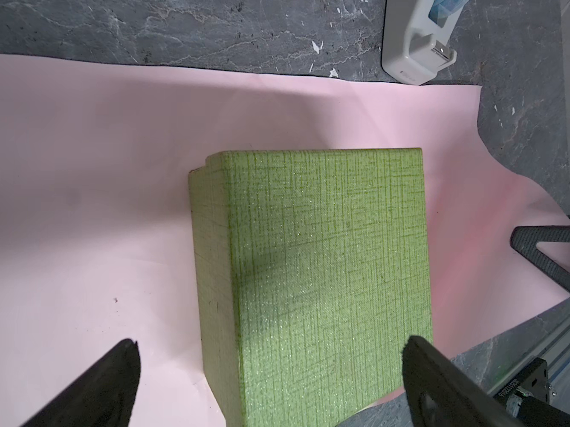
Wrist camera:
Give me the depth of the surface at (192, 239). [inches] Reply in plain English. 7.2 inches or so.
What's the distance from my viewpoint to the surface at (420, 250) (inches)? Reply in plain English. Around 7.1 inches.
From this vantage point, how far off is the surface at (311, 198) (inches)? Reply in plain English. I'd say 5.4 inches.
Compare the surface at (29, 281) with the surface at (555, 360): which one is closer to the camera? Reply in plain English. The surface at (29, 281) is closer to the camera.
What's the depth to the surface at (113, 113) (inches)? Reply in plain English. 6.1 inches from the camera.
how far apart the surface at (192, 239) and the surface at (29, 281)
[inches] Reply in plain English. They're about 3.3 inches apart.
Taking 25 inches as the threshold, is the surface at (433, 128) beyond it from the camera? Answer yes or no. no
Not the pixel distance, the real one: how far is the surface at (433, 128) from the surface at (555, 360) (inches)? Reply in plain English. Looks like 17.4 inches.
